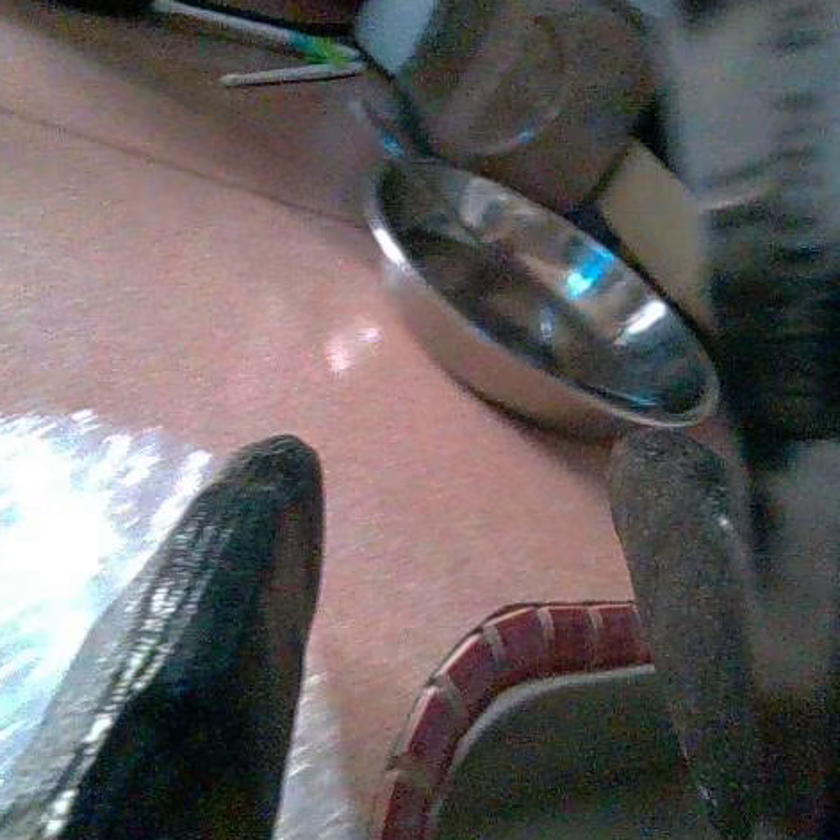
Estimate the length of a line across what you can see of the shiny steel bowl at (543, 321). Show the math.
Physical size ~ 14.5 cm
Opposite edges: (370, 199), (687, 423)
Apparent size = sqrt((687 - 370)**2 + (423 - 199)**2) = 388 px
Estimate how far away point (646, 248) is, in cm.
40.0
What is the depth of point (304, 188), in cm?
31.1
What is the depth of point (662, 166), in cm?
39.8
